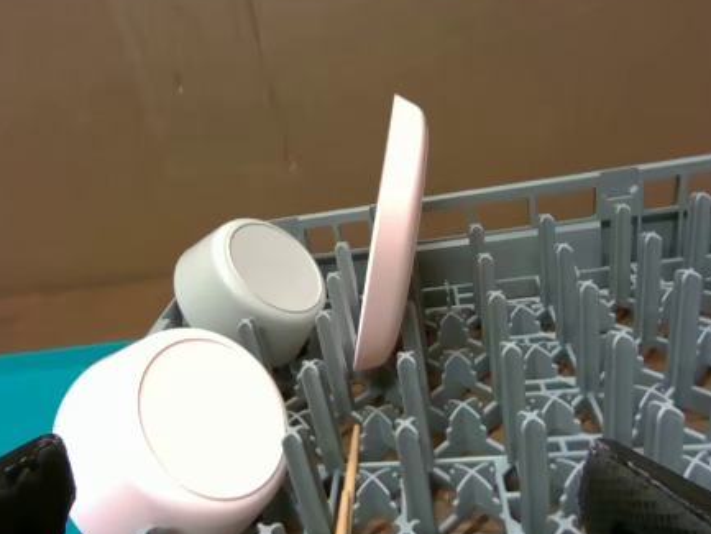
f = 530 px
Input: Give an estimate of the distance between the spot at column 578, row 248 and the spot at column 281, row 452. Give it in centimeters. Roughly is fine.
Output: 31
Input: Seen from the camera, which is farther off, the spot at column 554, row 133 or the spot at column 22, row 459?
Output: spot at column 554, row 133
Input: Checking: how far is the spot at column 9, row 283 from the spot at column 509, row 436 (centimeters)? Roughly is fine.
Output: 73
